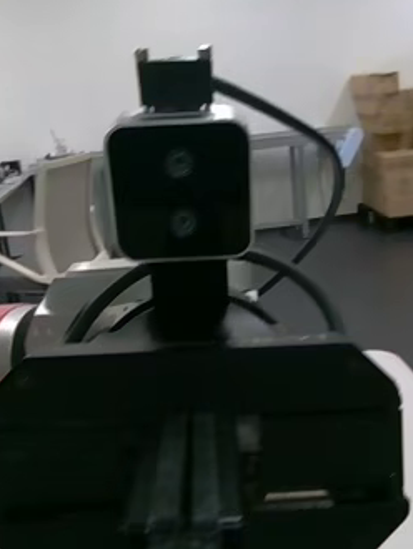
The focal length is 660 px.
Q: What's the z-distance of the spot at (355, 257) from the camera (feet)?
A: About 14.6ft from the camera.
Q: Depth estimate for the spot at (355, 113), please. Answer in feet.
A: Depth: 16.7ft.
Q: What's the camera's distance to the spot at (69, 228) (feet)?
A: Estimated at 9.7ft.
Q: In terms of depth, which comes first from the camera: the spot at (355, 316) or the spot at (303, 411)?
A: The spot at (303, 411), by the look of it.
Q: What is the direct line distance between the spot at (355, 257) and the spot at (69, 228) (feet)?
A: Around 7.3ft, point to point.
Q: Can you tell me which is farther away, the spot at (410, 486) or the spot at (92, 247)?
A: The spot at (92, 247), I'd say.
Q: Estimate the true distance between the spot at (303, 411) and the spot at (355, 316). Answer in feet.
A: Just about 10.7ft.
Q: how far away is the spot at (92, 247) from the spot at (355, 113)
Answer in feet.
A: Somewhere around 9.3ft.
